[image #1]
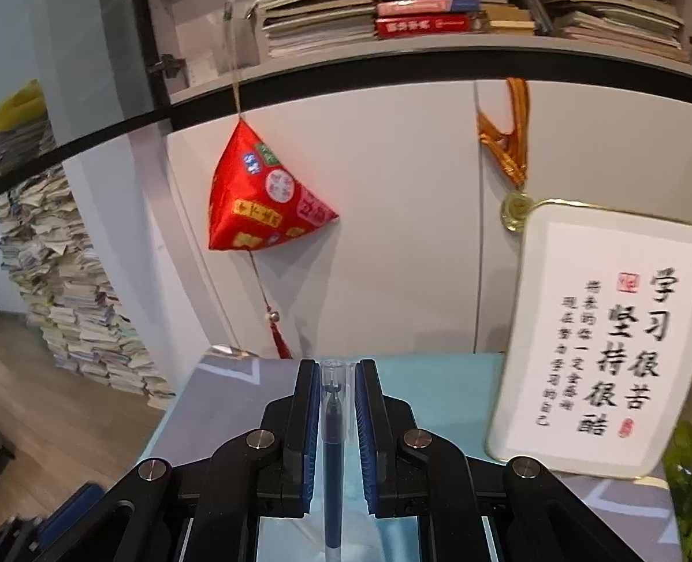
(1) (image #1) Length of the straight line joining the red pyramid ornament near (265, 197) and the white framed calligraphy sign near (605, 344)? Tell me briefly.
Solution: Roughly 16.7 inches.
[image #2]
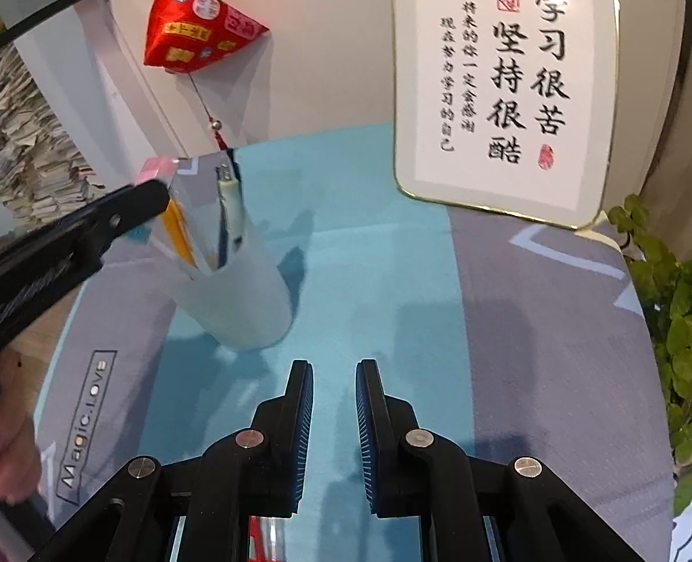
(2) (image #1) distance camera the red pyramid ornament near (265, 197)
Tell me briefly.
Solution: About 17.9 inches from the camera.
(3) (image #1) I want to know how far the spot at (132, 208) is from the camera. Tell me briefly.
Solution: Around 21.9 inches.
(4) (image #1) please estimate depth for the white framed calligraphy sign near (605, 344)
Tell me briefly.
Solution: Around 9.2 inches.
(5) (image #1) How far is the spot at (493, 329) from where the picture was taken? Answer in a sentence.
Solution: The depth is 25.0 inches.
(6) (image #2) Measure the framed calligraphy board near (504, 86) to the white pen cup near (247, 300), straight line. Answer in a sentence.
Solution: It comes to 10.0 inches.
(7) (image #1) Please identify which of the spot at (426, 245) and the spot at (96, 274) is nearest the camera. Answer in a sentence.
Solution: The spot at (426, 245) is closer.
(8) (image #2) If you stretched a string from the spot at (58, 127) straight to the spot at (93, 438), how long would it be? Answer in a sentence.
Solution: It comes to 35.3 inches.
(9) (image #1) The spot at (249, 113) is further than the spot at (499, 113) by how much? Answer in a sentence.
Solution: The gap is 2.6 inches.
